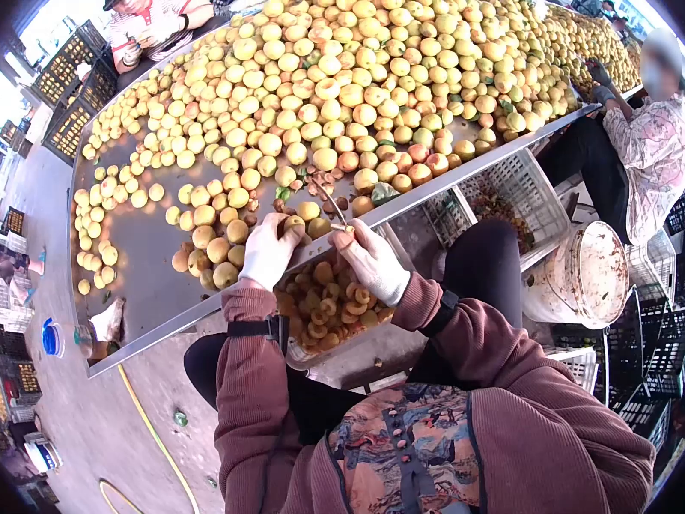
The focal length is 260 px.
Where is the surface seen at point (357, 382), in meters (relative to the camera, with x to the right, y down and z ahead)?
(0.048, 0.406, 0.787)

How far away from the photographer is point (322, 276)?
653 mm

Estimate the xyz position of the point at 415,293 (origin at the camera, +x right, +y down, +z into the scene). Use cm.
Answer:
(9.5, 4.8, 33.2)

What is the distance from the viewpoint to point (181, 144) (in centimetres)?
53.2

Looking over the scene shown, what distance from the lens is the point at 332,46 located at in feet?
1.42

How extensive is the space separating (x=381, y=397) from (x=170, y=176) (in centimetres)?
69.0

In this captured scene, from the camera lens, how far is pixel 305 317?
0.63 meters

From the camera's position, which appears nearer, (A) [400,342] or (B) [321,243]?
(B) [321,243]

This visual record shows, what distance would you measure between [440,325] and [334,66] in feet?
1.76

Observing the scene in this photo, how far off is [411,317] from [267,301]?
19.6cm

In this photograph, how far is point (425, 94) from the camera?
19.83 inches

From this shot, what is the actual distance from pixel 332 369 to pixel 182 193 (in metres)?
0.68

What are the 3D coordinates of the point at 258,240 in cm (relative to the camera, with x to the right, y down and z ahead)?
(-12.3, -2.4, 37.1)

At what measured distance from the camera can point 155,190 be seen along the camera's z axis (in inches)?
20.37

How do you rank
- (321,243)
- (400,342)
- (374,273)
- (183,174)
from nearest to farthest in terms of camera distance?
(374,273)
(321,243)
(183,174)
(400,342)

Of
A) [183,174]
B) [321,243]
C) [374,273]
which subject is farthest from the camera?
[183,174]

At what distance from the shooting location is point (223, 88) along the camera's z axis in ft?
1.61

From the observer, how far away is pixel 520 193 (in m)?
0.78

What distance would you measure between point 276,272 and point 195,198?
0.941ft

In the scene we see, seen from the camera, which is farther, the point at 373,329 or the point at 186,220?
the point at 373,329

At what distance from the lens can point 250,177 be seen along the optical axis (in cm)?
50.5

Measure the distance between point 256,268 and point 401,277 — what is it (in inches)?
7.83

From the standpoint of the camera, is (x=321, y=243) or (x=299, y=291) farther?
(x=299, y=291)
